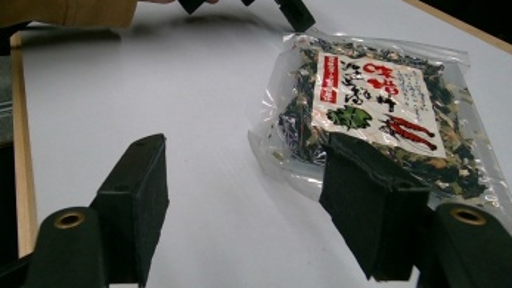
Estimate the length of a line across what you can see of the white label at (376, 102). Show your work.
Real span ≈ 10.0 cm
Endpoints: (315, 90), (435, 114)
Span in the image = √((435 - 315)² + (114 - 90)²) = 122 px
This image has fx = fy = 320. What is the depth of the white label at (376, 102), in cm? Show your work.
Depth = focal length · real span / span in the image = 320 · 10.0 / 122 = 26.2 cm
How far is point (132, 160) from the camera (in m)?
0.09
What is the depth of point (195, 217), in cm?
20.6
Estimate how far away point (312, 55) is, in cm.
32.3
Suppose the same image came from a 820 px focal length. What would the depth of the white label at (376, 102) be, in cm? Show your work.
Depth = focal length · real span / span in the image = 820 · 10.0 / 122 = 67.2 cm
